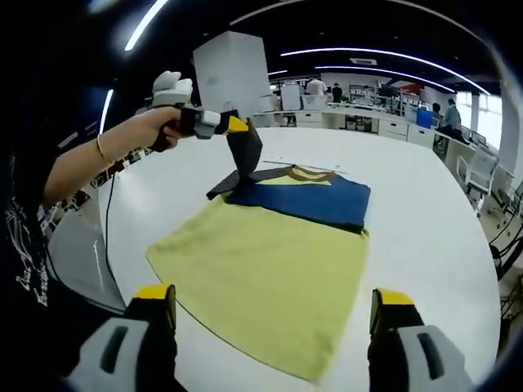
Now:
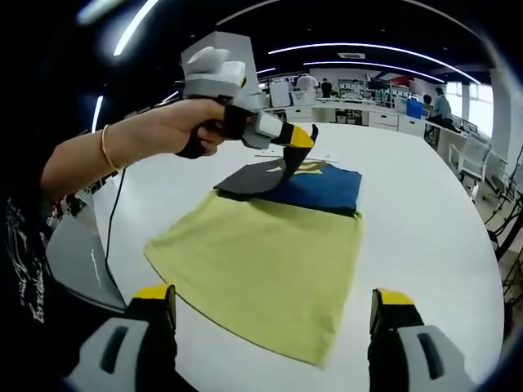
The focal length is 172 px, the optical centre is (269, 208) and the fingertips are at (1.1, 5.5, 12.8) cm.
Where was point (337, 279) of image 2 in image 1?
[340, 299]
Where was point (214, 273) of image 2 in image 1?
[216, 284]
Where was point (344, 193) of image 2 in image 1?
[352, 208]
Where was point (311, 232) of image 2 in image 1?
[317, 247]
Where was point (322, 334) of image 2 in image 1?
[321, 353]
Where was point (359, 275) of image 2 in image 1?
[363, 295]
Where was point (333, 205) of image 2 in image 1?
[340, 220]
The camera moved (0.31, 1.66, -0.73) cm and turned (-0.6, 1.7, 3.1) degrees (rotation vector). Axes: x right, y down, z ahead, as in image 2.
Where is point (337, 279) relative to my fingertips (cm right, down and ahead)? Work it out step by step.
Match in image 1: (340, 299)
Lens distortion: too large to triangulate
Estimated depth ≈ 19.2 cm
Right of the camera ≈ 8.6 cm
Down from the camera ≈ 9.0 cm
From the fingertips = (right, down, depth) - fingertips = (8.6, 9.0, 19.2) - (1.1, 5.5, 12.8) = (7.5, 3.5, 6.4) cm
If I closed now, would that point be between the fingertips? no
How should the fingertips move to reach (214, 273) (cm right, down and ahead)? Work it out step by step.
Match in image 1: (216, 284)
Lens distortion: too large to triangulate
Estimated depth ≈ 22.7 cm
Right of the camera ≈ -8.0 cm
Down from the camera ≈ 9.5 cm
From the fingertips = (right, down, depth) - fingertips = (-8.0, 9.5, 22.7) - (1.1, 5.5, 12.8) = (-9.1, 4.0, 9.9) cm
If I closed now, would that point be between the fingertips? no
